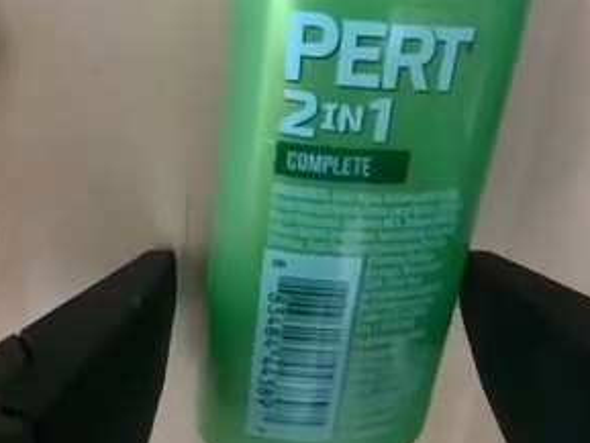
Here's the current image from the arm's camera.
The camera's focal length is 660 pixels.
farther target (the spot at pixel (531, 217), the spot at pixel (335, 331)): the spot at pixel (531, 217)
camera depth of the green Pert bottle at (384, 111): 7.6 cm
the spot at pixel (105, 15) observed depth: 7.8 cm
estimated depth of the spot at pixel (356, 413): 9.1 cm
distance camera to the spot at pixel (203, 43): 8.4 cm
